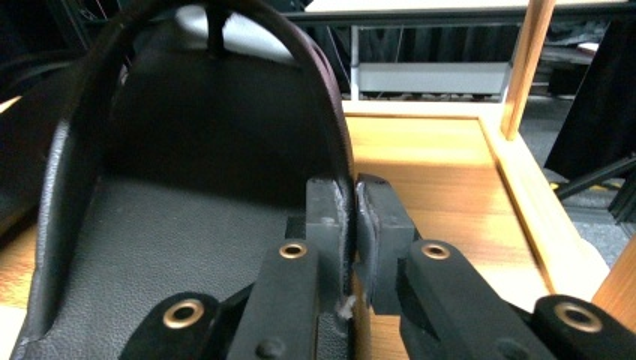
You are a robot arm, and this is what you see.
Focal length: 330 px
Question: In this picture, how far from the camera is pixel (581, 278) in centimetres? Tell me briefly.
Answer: The depth is 12.6 centimeters.

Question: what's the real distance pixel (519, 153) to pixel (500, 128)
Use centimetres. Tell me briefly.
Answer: It's about 3.3 centimeters.

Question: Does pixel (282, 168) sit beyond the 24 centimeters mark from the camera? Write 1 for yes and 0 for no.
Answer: 0

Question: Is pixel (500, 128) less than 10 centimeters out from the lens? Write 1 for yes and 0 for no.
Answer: 0

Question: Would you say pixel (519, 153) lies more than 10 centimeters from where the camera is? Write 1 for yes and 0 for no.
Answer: 1

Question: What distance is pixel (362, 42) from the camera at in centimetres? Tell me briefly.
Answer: 162.7 centimeters or so.

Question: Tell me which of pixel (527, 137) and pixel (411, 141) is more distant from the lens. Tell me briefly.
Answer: That's pixel (527, 137).

